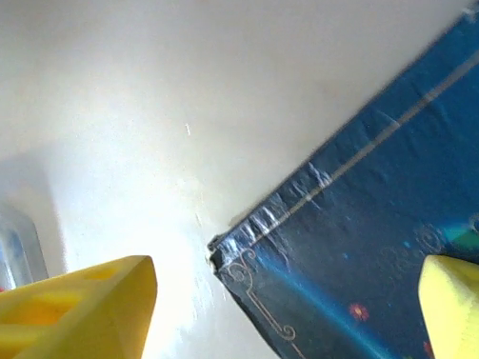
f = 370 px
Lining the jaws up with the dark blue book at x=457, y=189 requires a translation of 4 cm to the right and 2 cm up.
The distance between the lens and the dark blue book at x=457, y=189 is 9 cm.
